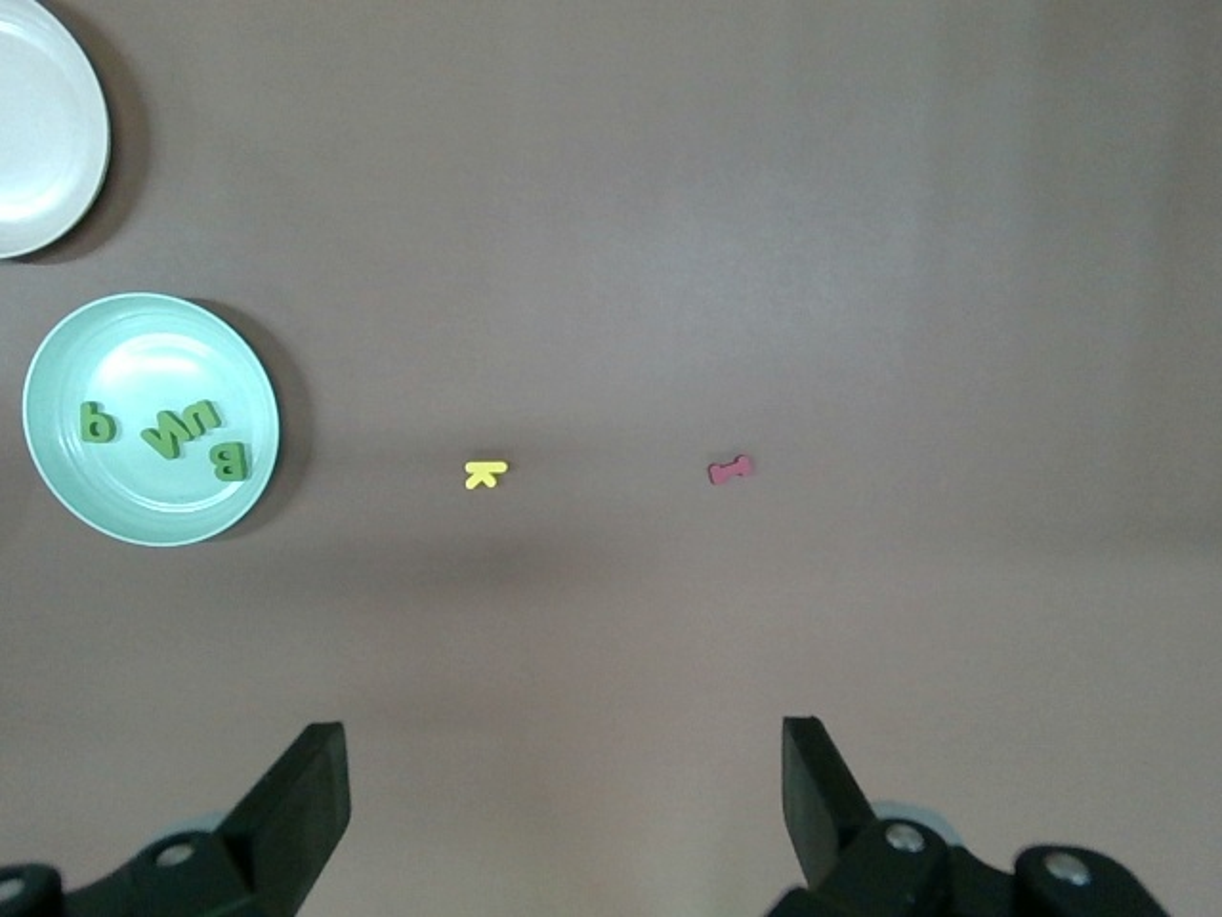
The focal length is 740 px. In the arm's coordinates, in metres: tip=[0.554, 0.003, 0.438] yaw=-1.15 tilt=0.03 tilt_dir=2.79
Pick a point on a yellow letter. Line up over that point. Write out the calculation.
Yellow letter: at (487, 476)
Where the gripper would land: (607, 461)
Gap right in the picture ~ -0.096 m
Gap up in the picture ~ -0.011 m
Picture right, in the arm's axes = (cos(yaw), sin(yaw)) = (cos(-1.15), sin(-1.15)) = (0.408, -0.913)
Picture up, in the arm's axes = (-sin(yaw), cos(yaw)) = (0.913, 0.408)
Move = gap right * picture right + gap up * picture up = -0.096 * (0.408, -0.913) + (-0.011) * (0.913, 0.408) = (-0.049, 0.083) m
Target = tip + move = (0.554, 0.003) + (-0.049, 0.083) = (0.505, 0.086) m
Distance to move = sqrt((-0.049)**2 + 0.083**2) = 0.096 m
Lined up to begin with (within 0.02 m)? 0.096 >= 0.02, so no
